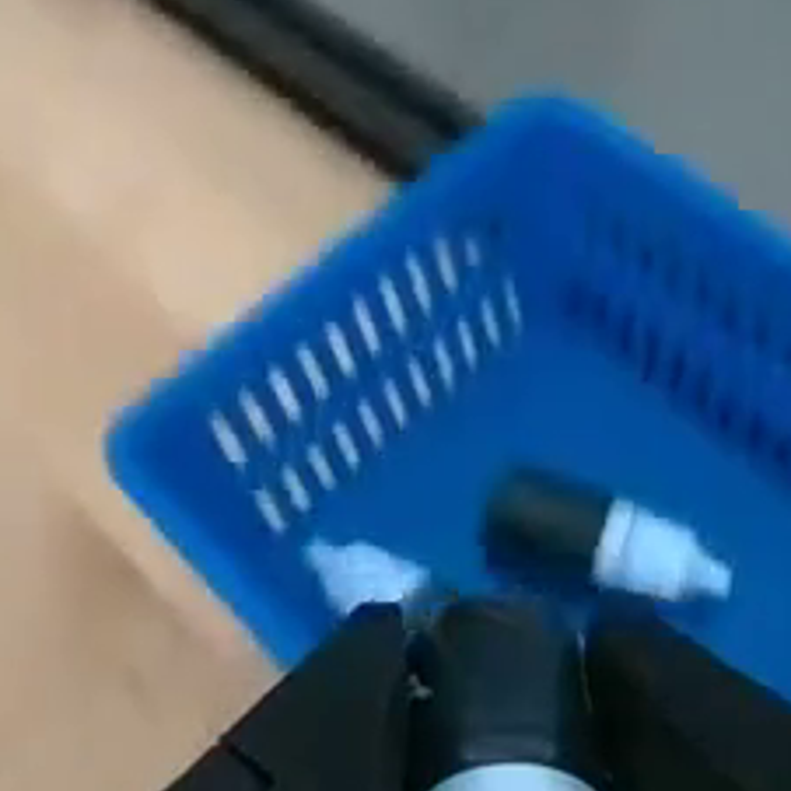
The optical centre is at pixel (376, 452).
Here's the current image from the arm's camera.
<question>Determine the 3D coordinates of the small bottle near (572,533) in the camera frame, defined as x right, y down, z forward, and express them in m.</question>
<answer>(0.037, 0.015, 0.215)</answer>
